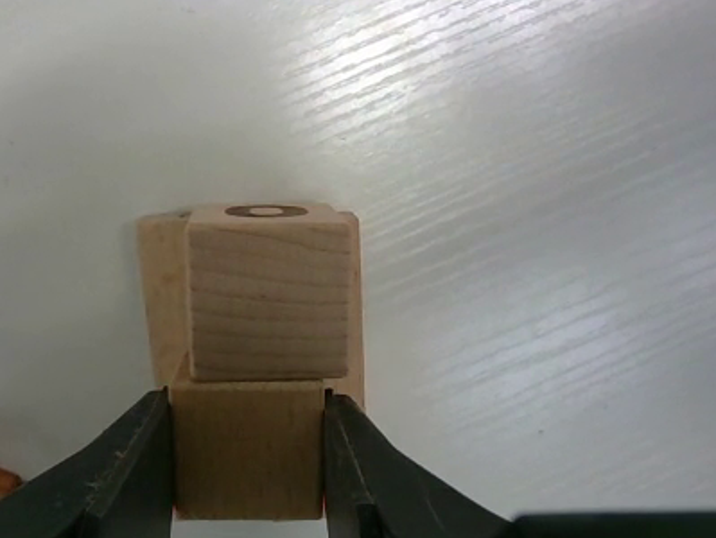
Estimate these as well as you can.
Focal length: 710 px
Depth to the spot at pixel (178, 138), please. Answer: Around 16 centimetres.
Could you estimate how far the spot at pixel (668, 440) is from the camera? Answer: Around 20 centimetres.
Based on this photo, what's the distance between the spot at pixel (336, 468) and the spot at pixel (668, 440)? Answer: Around 12 centimetres.
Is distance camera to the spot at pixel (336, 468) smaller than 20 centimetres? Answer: Yep.
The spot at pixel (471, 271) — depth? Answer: Around 18 centimetres.
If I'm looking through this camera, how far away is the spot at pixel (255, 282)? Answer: Around 13 centimetres.
